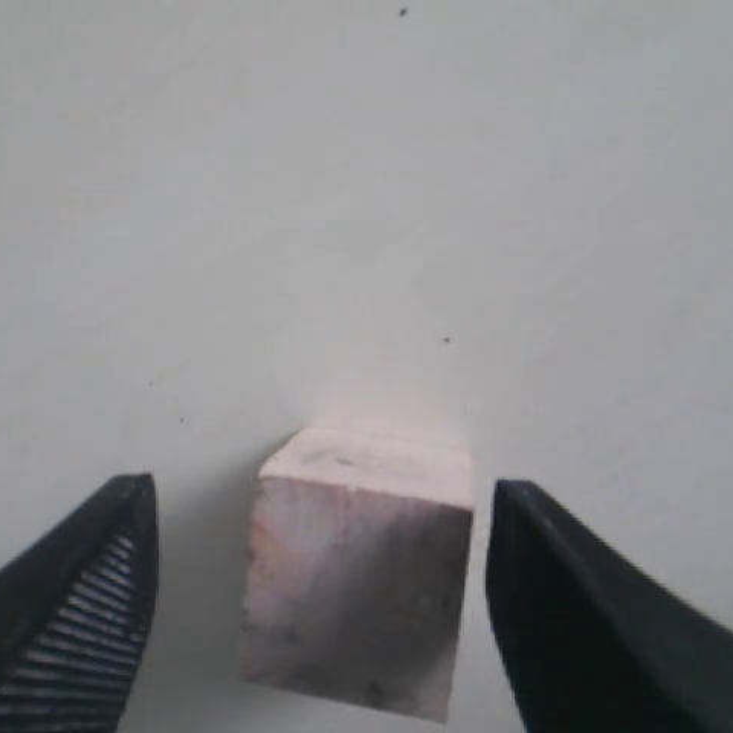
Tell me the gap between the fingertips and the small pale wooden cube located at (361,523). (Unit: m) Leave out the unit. 0.006
